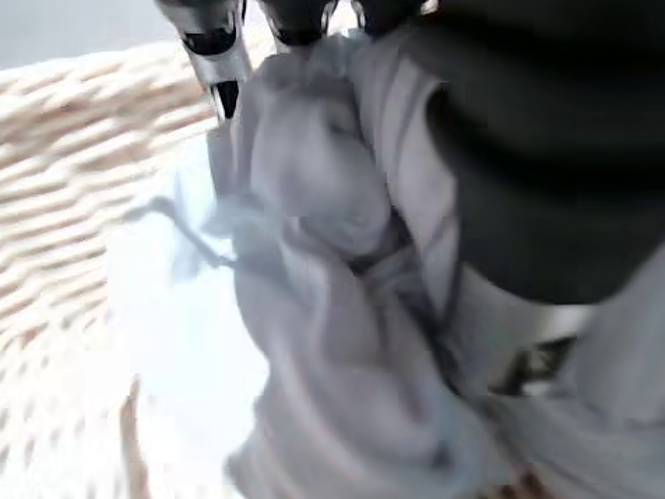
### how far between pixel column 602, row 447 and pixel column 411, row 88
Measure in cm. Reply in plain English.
The real-world distance between pixel column 602, row 447 and pixel column 411, row 88 is approximately 8.3 cm.

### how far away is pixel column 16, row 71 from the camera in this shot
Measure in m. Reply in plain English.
The range from the camera to pixel column 16, row 71 is 0.148 m.

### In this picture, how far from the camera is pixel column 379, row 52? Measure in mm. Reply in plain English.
The camera is separated from pixel column 379, row 52 by 82 mm.

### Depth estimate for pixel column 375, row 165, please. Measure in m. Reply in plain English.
Measured from the camera, pixel column 375, row 165 is 0.092 m away.

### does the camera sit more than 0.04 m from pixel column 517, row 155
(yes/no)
Yes

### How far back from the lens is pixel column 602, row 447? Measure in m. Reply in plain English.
From the lens, pixel column 602, row 447 is about 0.093 m away.

